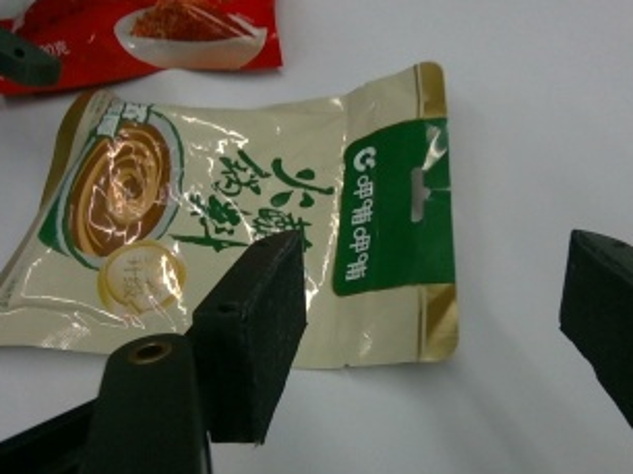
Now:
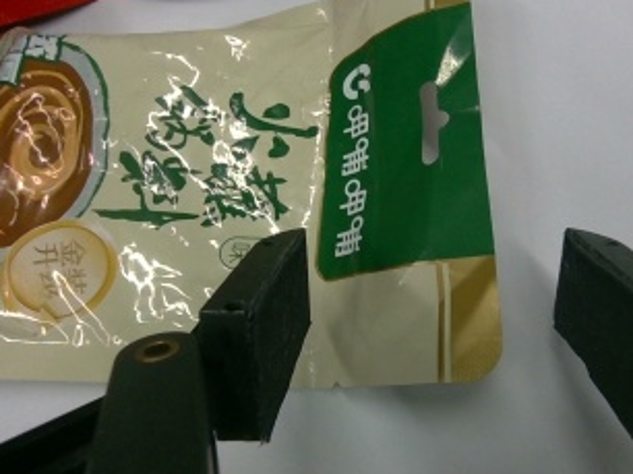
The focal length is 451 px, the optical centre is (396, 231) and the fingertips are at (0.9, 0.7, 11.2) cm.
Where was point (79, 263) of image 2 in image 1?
[158, 273]
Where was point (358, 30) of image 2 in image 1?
[367, 122]
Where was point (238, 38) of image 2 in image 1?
[278, 118]
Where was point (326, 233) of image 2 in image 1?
[339, 263]
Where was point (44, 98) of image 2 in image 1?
[134, 149]
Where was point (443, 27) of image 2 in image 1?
[429, 131]
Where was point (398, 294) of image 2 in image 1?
[390, 306]
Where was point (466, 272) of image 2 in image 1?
[437, 293]
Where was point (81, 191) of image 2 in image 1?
[159, 220]
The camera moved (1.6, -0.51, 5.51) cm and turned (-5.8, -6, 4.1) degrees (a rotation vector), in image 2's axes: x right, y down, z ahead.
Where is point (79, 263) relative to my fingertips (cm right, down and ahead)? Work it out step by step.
In image 1: (158, 273)
Lens distortion: small
Without the rotation = (158, 273) rotated by (5.8, 6, -4.1) degrees = (218, 241)
Disparity in x = 218 − 79 = 139 px
Pixels from centre = 218 − 396 = -178 px
Depth = (focal length × move right − pixels from centre × move ahead) / disparity = (451 × 1.6 − (-178) × 5.51) / 139 = (721.6 − (-980.78)) / 139 = 1702.38 / 139 = 12.2 cm
Right of the camera = (x − centre x) × depth / focal length = (79 − 396) × 12.2 / 451 = -8.6 cm
Down from the camera = (y − centre y) × depth / focal length = (263 − 231) × 12.2 / 451 = 0.9 cm
Offset = (right, down, depth) − fingertips = (-8.6, 0.9, 12.2) − (0.9, 0.7, 11.2) = (-9.5, 0.2, 1.0) cm
Is that point where the fingertips would close? no
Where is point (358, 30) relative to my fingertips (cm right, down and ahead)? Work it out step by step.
In image 1: (367, 122)
Lens distortion: small
Without the rotation = (367, 122) rotated by (5.8, 6, -4.1) degrees = (405, 73)
Disparity in x = 405 − 358 = 47 px
Pixels from centre = 405 − 396 = 9 px
Depth = (focal length × move right − pixels from centre × move ahead) / disparity = (451 × 1.6 − 9 × 5.51) / 47 = (721.6 − 49.59) / 47 = 672.01 / 47 = 14.3 cm
Right of the camera = (x − centre x) × depth / focal length = (358 − 396) × 14.3 / 451 = -1.2 cm
Down from the camera = (y − centre y) × depth / focal length = (30 − 231) × 14.3 / 451 = -6.4 cm
Offset = (right, down, depth) − fingertips = (-1.2, -6.4, 14.3) − (0.9, 0.7, 11.2) = (-2.1, -7.1, 3.1) cm
Is that point where the fingertips would close? no
